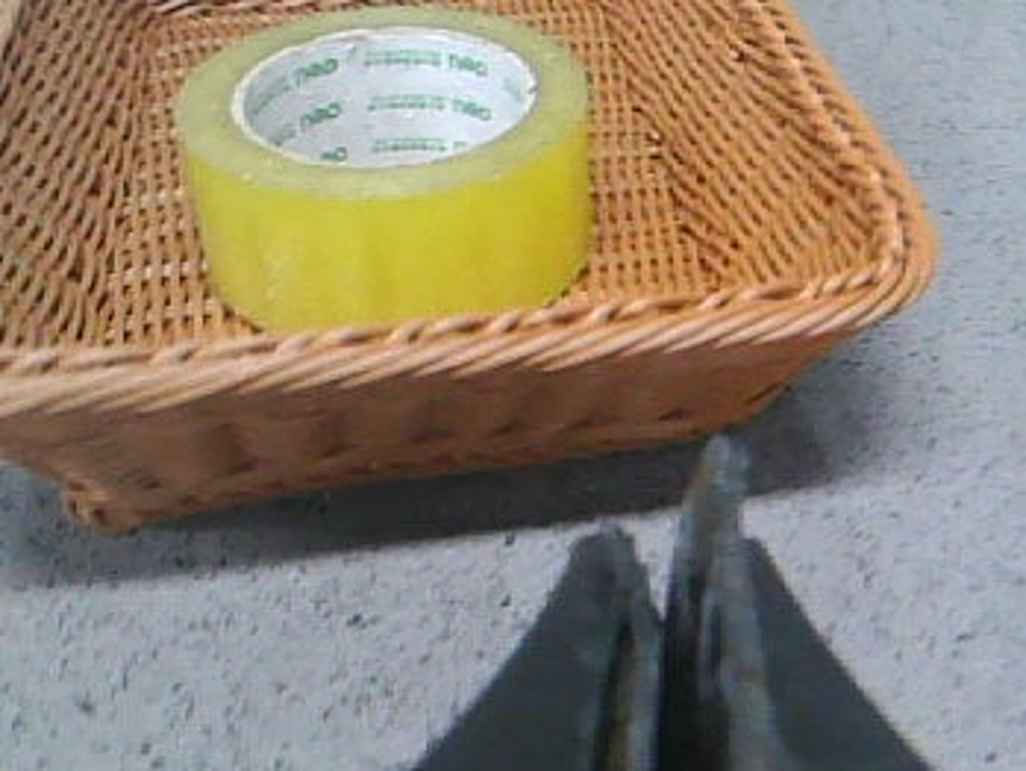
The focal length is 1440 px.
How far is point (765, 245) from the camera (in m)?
0.402
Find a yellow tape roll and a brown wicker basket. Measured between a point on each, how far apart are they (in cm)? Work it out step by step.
Yellow tape roll: at (351, 113), depth ≈ 43.6 cm
Brown wicker basket: at (24, 304), depth ≈ 36.9 cm
Gap across the image ≈ 8.9 cm
Depth gap = 43.6 − 36.9 = 6.7 cm
Total distance = √(gap across the image² + depth gap²) = √(8.9² + 6.7²) = 11.1 cm
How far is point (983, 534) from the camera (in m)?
0.353
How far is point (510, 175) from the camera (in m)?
0.364
